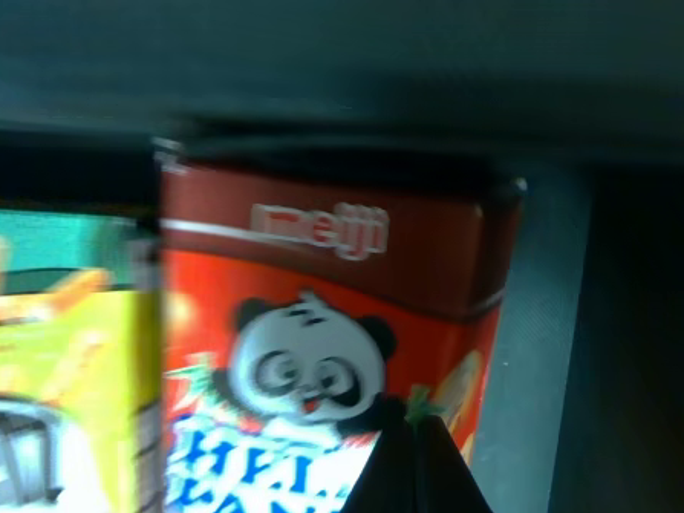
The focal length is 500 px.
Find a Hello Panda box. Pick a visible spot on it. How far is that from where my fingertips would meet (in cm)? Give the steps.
Where the fingertips would meet: at (406, 455), depth ~ 9.5 cm
Hello Panda box: at (335, 277), depth ~ 8.9 cm
Forward = object depth - fingertip depth = 8.9 - 9.5 = -0.6 cm
Right of the fingertips ~ -1.2 cm
Down from the fingertips ~ -3.4 cm
Distance = sqrt(forward**2 + right**2 + down**2) = sqrt((-0.6)**2 + (-1.2)**2 + (-3.4)**2) = 3.7 cm
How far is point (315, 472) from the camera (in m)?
0.10
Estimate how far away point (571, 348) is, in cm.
14.3
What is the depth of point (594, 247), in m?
0.14
